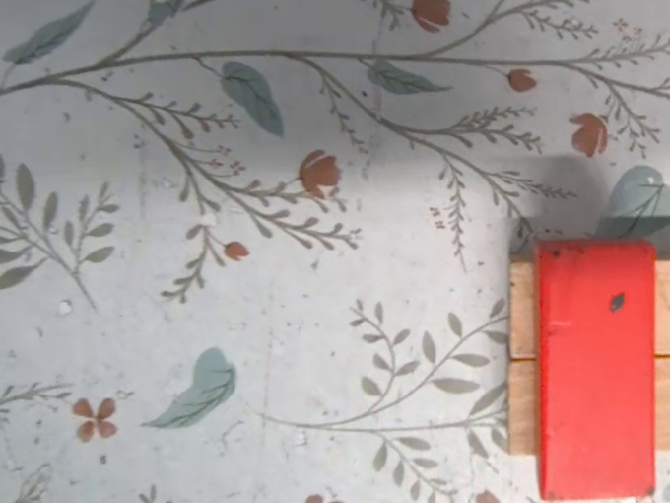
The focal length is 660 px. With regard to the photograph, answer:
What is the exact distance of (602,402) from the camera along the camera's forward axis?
158 mm

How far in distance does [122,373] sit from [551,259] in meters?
0.12

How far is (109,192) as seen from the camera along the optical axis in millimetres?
205

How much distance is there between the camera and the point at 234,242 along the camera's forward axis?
201 mm

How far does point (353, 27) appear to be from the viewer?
18.7cm

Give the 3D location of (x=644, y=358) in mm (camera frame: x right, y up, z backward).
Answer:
(76, -25, -154)

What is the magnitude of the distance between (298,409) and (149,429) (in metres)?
0.04

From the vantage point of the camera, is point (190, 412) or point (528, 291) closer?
point (528, 291)

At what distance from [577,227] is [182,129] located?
0.11 meters

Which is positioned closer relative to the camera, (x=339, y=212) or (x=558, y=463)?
(x=558, y=463)

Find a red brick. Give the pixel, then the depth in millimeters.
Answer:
[598, 369], 157 millimeters

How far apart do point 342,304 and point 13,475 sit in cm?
10.0

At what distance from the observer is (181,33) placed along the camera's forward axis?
19.6 cm

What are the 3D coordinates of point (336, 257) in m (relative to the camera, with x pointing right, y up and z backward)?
(0.002, -0.001, -0.196)

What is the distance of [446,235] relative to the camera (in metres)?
0.19

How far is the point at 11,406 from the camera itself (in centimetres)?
21.7

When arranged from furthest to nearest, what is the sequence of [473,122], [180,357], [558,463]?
[180,357]
[473,122]
[558,463]

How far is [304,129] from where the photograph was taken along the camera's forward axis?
193mm
